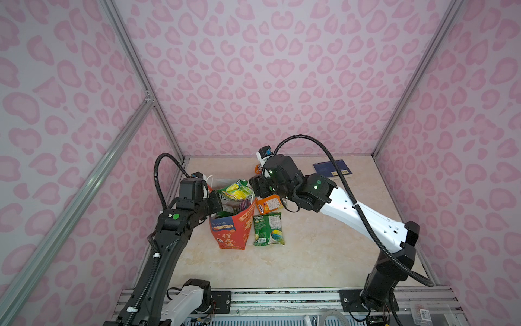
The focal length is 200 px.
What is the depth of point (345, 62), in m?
0.87
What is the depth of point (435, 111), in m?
0.84
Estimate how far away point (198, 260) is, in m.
0.85
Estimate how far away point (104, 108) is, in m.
0.70
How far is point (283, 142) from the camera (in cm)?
57.5
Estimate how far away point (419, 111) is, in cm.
92.8
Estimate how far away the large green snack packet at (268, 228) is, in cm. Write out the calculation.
Real size ≈ 14.0 cm
Opposite edges: (267, 213), (268, 244)
Size in pixels = √((268 − 267)² + (244 − 213)²) = 31 px
Distance = focal length × real size ÷ size in pixels = 200 × 14.0 ÷ 31 = 90.3 cm
